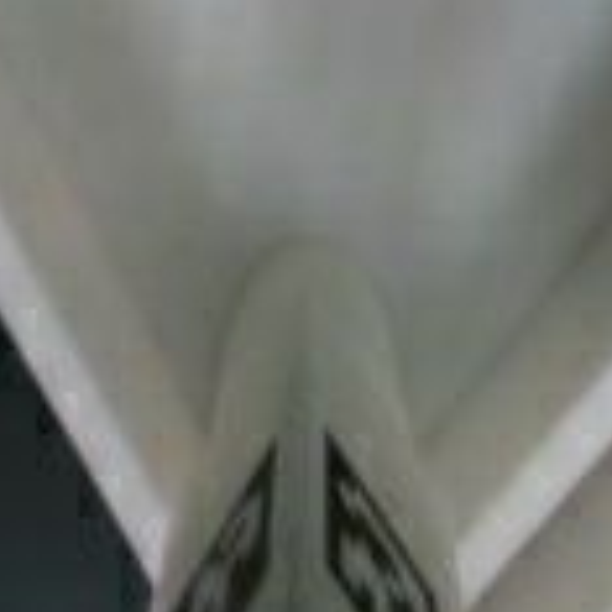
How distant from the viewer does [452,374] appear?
0.510 feet

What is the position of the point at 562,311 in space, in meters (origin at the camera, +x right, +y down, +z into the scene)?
(0.046, 0.001, 0.146)

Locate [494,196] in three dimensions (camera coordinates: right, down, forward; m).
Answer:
(0.034, -0.011, 0.149)

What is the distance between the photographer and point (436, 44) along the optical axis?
14.5cm

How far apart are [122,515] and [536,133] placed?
0.264ft

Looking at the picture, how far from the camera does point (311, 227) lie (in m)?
0.151

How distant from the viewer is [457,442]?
15.2cm

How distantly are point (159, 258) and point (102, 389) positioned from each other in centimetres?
2.7

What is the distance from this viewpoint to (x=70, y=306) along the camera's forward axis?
0.430 ft

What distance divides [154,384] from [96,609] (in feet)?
0.122

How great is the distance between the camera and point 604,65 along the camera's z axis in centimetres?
14.5

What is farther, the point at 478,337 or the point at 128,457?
the point at 478,337

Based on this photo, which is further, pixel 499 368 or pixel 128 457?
pixel 499 368

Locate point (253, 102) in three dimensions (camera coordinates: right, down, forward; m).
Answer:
(-0.009, -0.020, 0.147)

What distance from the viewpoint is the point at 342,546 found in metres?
0.088

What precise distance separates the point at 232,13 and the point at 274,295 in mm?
29

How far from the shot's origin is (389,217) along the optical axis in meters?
0.150

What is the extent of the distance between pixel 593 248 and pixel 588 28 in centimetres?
2.2

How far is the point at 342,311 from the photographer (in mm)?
133
